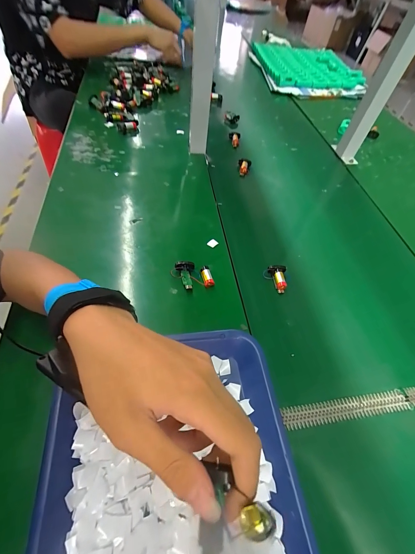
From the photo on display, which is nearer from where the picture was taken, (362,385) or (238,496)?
(238,496)

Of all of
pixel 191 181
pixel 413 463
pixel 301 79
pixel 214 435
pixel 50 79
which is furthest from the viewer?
pixel 301 79

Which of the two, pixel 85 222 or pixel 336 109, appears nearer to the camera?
pixel 85 222

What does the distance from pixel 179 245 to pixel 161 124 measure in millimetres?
491

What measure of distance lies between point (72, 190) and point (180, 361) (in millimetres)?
491

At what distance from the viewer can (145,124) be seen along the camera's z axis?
735mm

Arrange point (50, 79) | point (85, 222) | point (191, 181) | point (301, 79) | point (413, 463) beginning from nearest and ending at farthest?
point (413, 463) < point (85, 222) < point (191, 181) < point (50, 79) < point (301, 79)

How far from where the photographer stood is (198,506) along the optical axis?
0.135 meters

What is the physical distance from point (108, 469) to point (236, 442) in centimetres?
19.8

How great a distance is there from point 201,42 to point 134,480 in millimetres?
687

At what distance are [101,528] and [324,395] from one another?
0.987 feet

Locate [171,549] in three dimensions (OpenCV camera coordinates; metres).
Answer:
(-0.034, 0.253, 0.240)

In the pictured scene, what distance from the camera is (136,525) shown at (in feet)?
0.811

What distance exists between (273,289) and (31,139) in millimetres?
1938

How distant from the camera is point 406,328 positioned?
45.9 cm

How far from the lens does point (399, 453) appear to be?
33.5cm

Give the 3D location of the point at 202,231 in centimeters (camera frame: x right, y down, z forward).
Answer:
(-0.9, -9.0, 50.4)

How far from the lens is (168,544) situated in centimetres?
24.2

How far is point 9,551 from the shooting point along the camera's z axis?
249 millimetres

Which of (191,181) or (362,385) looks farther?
(191,181)

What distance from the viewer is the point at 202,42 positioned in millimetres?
484

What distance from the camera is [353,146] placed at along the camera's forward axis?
0.724 m

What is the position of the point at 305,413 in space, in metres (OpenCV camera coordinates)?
(0.130, 0.180, 0.341)
